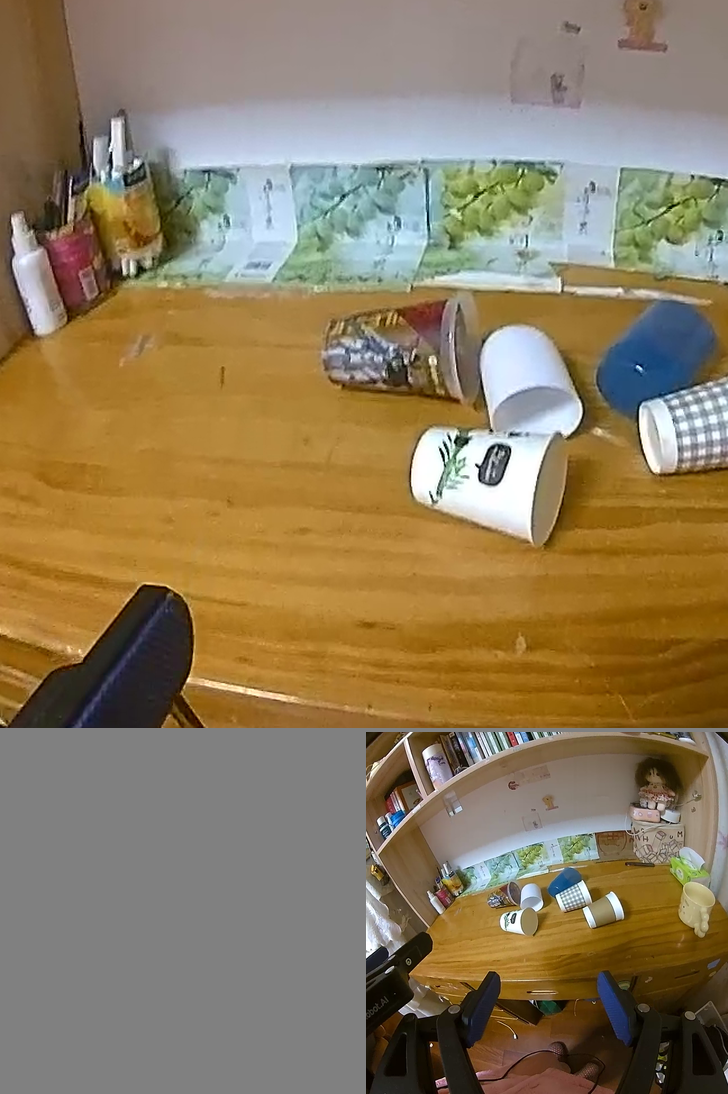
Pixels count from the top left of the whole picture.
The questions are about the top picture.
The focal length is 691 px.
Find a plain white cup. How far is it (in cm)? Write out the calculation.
Location: (527, 383)
Edge pixels: (483, 390), (571, 376)
Size in the image = √((571 − 483)² + (390 − 376)²) = 89 px
True size ≈ 6.4 cm
Depth = focal length × true size / size in the image = 691 × 6.4 / 89 = 49.7 cm
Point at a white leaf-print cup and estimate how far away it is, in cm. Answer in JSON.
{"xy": [488, 481], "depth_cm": 40.5}
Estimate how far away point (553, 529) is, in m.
0.44
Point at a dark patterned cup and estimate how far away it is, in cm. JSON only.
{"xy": [399, 349], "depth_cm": 51.3}
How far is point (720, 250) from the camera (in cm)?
73.6
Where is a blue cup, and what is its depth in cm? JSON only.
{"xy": [657, 349], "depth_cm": 51.7}
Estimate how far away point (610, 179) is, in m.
0.70
